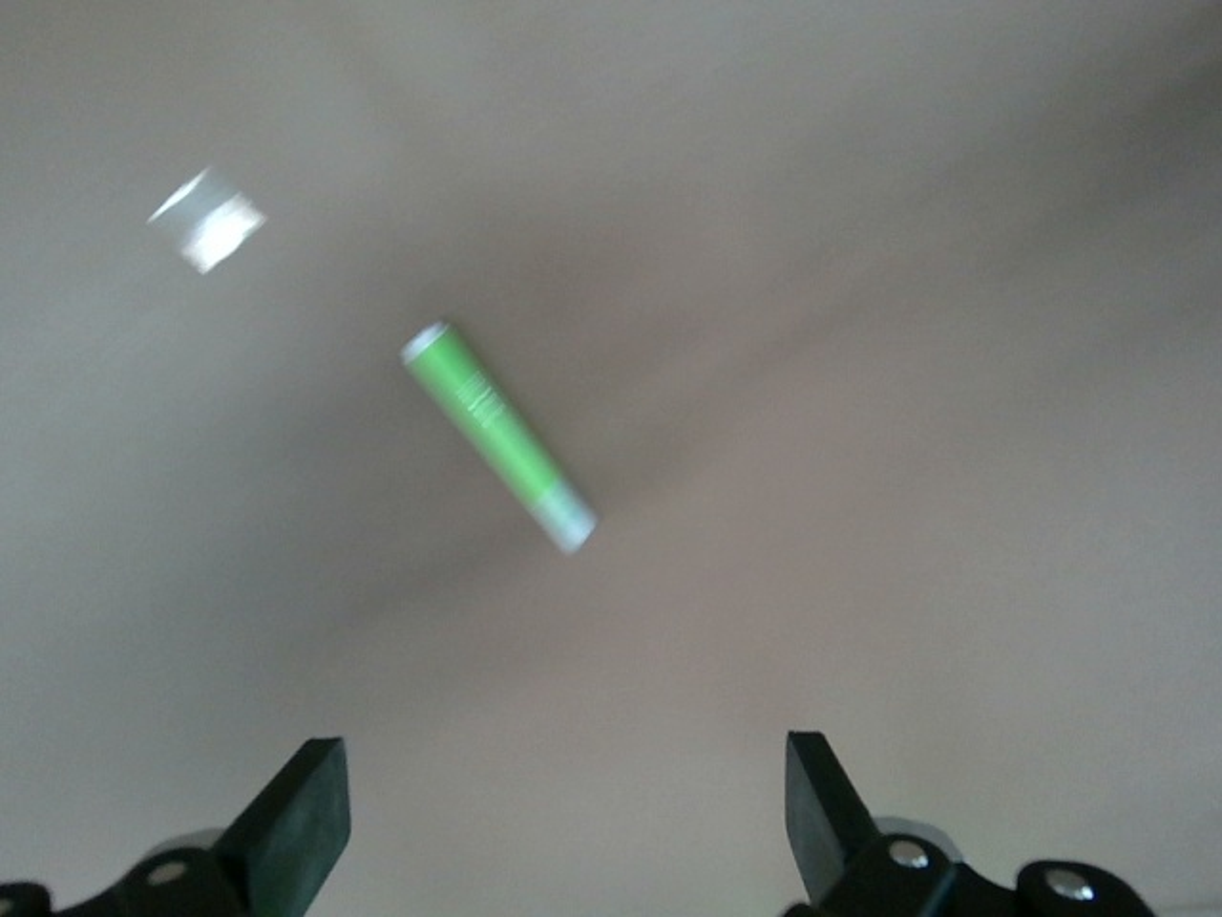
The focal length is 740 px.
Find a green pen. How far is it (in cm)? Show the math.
Pixel: (440, 358)
Opposite edges: (418, 333), (589, 534)
Size in pixels = √((589 - 418)² + (534 - 333)²) = 264 px
True size ≈ 13.5 cm
Depth = focal length · true size / size in pixels = 740 · 13.5 / 264 = 37.8 cm
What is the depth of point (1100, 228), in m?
0.335
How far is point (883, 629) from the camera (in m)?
0.441
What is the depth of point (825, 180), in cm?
32.1
